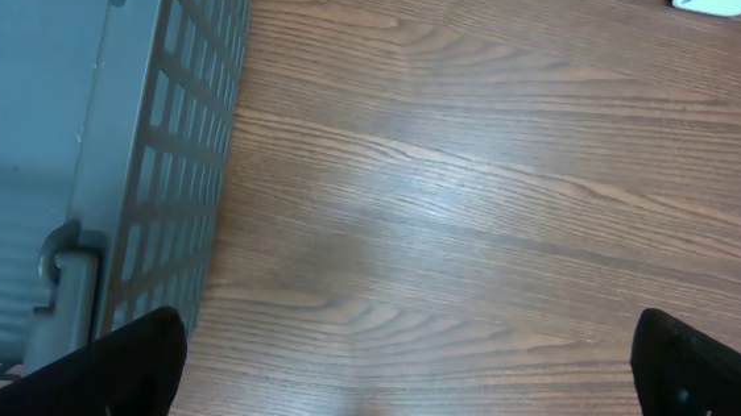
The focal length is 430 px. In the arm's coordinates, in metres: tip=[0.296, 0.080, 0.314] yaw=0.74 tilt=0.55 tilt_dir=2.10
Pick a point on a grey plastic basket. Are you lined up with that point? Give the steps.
Grey plastic basket: at (112, 49)
Spot straight below the gripper: (358, 240)
Gap right in the picture ≈ -0.100 m
Gap up in the picture ≈ 0.086 m
Picture right, in the arm's axes = (cos(yaw), sin(yaw)) = (cos(0.74), sin(0.74)) = (0.738, 0.674)
Picture up, in the arm's axes = (-sin(yaw), cos(yaw)) = (-0.674, 0.738)
Move = gap right · picture right + gap up · picture up = -0.100 · (0.738, 0.674) + 0.086 · (-0.674, 0.738) = (-0.132, -0.004) m
Goal = tip + move = (0.296, 0.080) + (-0.132, -0.004) = (0.164, 0.076) m
Length of the move = √((-0.132)² + (-0.004)²) = 0.132 m
Lined up (within 0.02 m)? 0.132 ≥ 0.02, so no
